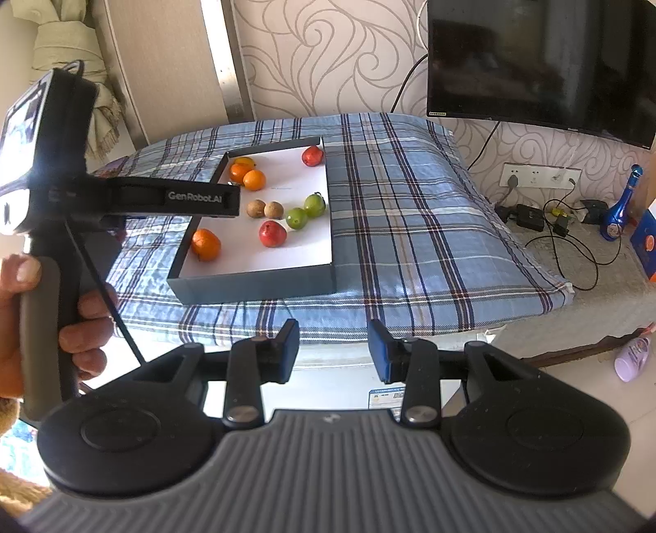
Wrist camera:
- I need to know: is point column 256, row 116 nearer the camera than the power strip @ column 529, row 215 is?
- Yes.
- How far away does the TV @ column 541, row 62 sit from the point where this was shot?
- 50.8 cm.
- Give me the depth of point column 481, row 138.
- 76.7 cm.
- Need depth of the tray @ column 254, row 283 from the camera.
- 28.2 cm.
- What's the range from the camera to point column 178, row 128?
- 72.8 cm.
